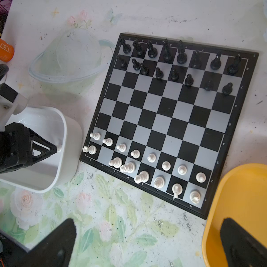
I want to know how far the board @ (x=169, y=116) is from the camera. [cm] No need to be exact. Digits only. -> 29
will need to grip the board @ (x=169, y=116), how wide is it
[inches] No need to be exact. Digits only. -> 11
